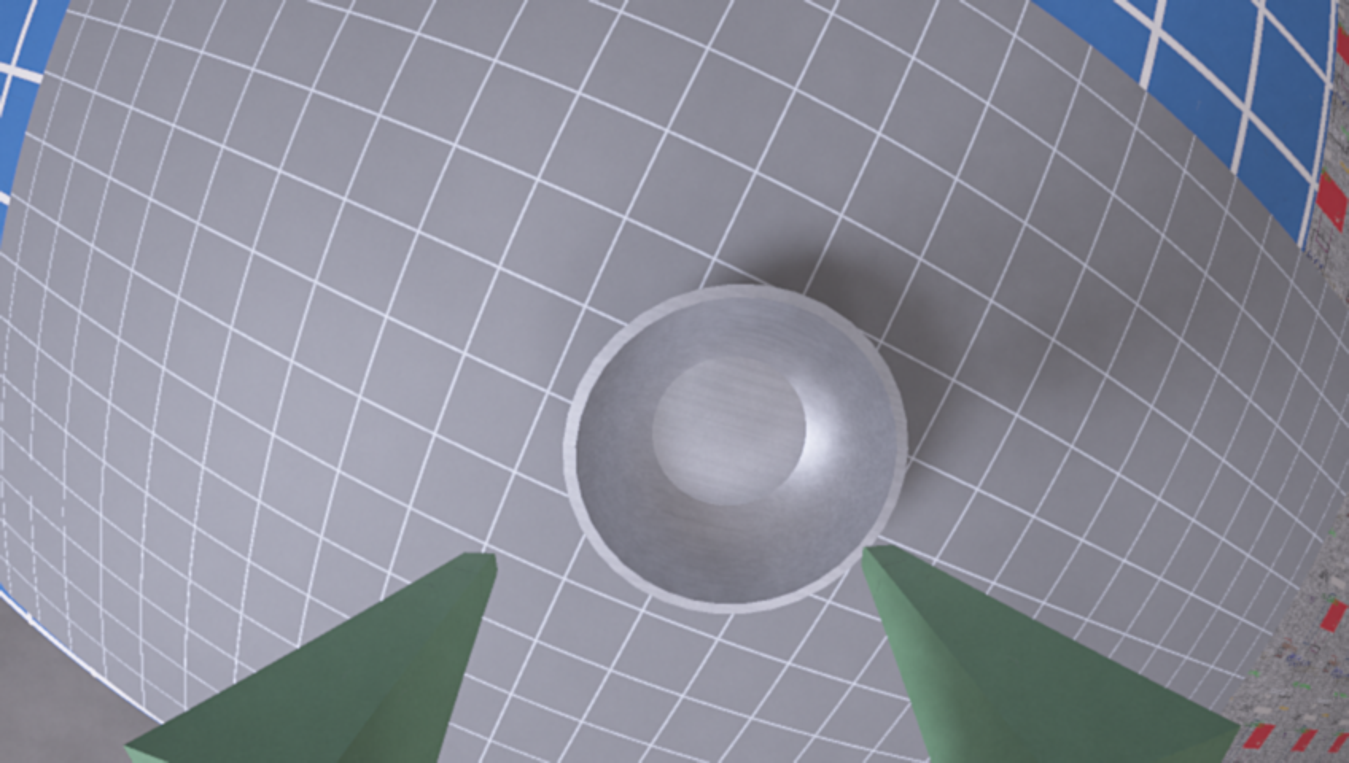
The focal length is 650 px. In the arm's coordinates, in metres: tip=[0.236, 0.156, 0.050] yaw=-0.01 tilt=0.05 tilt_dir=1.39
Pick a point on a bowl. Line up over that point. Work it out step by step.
Bowl: at (735, 449)
Where the gripper would land: (676, 469)
Offset right in the picture ≈ 0.017 m
Offset up in the picture ≈ 0.005 m
Picture right, in the arm's axes = (cos(yaw), sin(yaw)) = (cos(-0.01), sin(-0.01)) = (1.000, -0.010)
Picture up, in the arm's axes = (-sin(yaw), cos(yaw)) = (0.010, 1.000)
Move = offset right · picture right + offset up · picture up = 0.017 · (1.000, -0.010) + 0.005 · (0.010, 1.000) = (0.017, 0.005) m
Target = tip + move = (0.236, 0.156) + (0.017, 0.005) = (0.253, 0.161) m
Length of the move = √(0.017² + 0.005²) = 0.018 m
Lined up before the move (within 0.02 m)? 0.018 < 0.02, so yes
